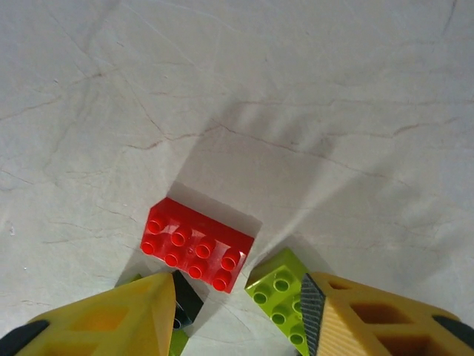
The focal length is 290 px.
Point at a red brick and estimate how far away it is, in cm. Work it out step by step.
Position in the image: (196, 245)
Edge pixels: (146, 222), (242, 266)
Size in the image = √((242 − 146)² + (266 − 222)²) = 106 px
True size ≈ 6.1 cm
Distance from the camera = focal length × true size ÷ size in the image = 290 × 6.1 ÷ 106 = 16.7 cm
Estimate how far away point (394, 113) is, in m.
0.14
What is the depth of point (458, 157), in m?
0.14
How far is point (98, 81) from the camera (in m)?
0.18
